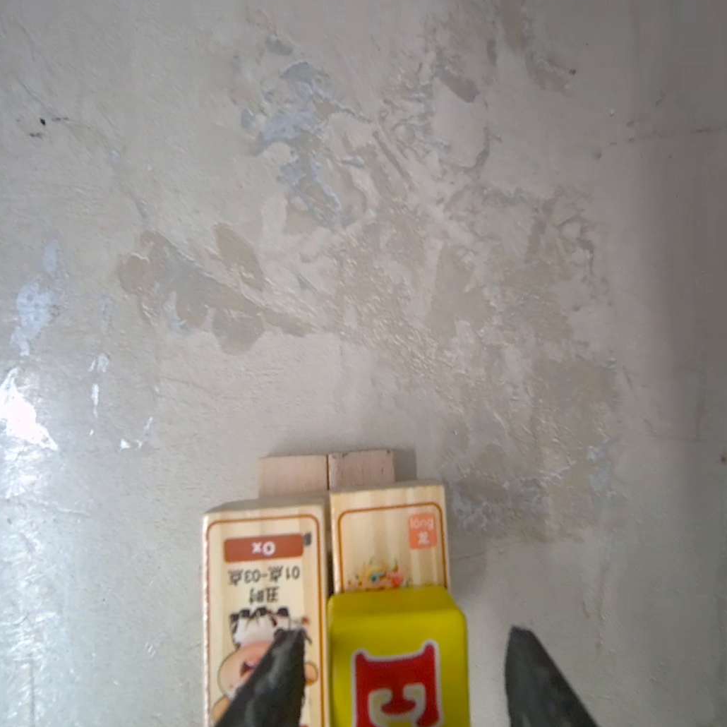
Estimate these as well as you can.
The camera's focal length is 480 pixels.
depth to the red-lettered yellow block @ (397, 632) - 10 centimeters
